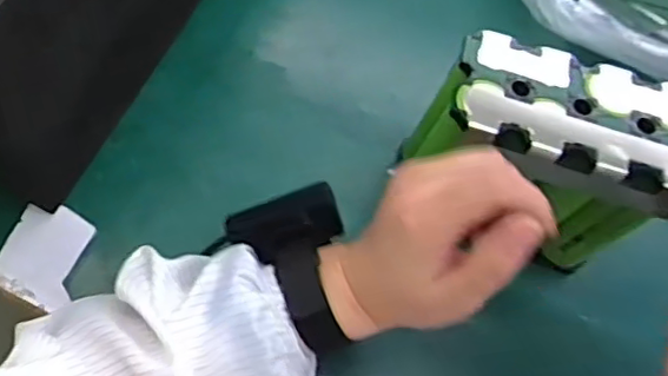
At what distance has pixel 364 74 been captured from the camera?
2.677ft

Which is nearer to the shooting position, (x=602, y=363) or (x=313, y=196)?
(x=313, y=196)

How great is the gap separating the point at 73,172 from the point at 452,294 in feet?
0.860

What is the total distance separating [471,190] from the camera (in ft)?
1.116

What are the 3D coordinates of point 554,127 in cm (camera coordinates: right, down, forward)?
(12.0, -3.7, 42.8)

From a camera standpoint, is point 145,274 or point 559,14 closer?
point 145,274

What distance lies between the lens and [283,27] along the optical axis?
2.726ft

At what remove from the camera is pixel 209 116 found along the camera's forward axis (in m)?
0.546

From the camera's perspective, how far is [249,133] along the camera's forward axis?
542 millimetres

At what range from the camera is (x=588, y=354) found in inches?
21.13

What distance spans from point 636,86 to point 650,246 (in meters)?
0.135

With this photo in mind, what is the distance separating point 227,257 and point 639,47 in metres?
0.387

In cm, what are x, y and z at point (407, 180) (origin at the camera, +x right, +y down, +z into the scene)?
(3.4, -0.5, 37.2)

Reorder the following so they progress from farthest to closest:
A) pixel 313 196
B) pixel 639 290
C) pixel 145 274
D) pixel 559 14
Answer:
pixel 559 14 → pixel 639 290 → pixel 313 196 → pixel 145 274

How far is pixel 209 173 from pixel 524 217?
0.248m

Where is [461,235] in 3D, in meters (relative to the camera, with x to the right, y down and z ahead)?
(0.055, 0.020, 0.349)

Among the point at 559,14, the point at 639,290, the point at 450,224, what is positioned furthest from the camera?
the point at 559,14

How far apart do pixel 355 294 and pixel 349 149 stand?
173 mm

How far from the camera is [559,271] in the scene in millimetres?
548

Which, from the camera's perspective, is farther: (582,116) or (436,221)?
(582,116)

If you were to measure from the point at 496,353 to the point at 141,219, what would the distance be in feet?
0.874

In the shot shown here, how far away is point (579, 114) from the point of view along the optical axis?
1.401ft

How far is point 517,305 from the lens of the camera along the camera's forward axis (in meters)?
0.550
